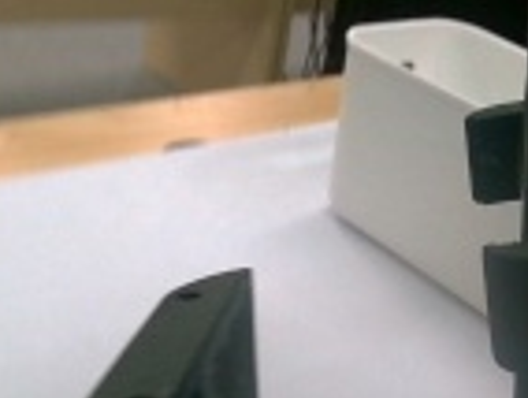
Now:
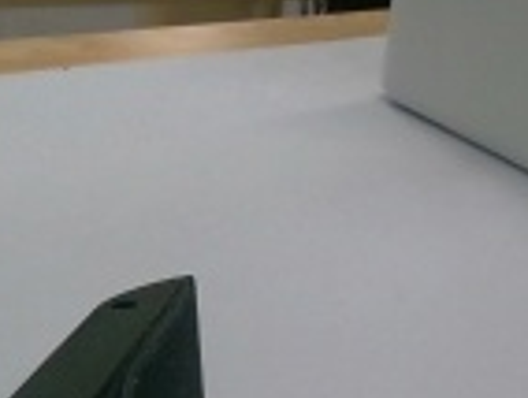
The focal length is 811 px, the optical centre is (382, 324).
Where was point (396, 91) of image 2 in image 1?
[341, 204]
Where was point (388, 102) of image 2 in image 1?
[334, 217]
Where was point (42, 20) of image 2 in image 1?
[39, 37]
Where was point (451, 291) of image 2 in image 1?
out of view
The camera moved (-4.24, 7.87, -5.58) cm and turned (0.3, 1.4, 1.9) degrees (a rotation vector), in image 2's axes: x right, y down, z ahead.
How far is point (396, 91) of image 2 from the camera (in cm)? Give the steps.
Same point in image 1: (341, 204)
Lens distortion: small
Without the rotation = (341, 204) rotated by (-0.3, -1.4, -1.9) degrees = (317, 210)
Shift in y = 210 - 91 = 119 px
Pixels from centre = 210 - 324 = -114 px
Depth = (focal length × move down - pixels from centre × move ahead) / shift = (811 × 7.87 - (-114) × (-5.58)) / 119 = (6382.57 - 636.12) / 119 = 5746.45 / 119 = 48.3 cm
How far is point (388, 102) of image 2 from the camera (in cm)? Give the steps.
Same point in image 1: (334, 217)
Lens distortion: small
Without the rotation = (334, 217) rotated by (-0.3, -1.4, -1.9) degrees = (311, 223)
Shift in y = 223 - 102 = 121 px
Pixels from centre = 223 - 324 = -101 px
Depth = (focal length × move down - pixels from centre × move ahead) / shift = (811 × 7.87 - (-101) × (-5.58)) / 121 = (6382.57 - 563.58) / 121 = 5818.99 / 121 = 48.1 cm
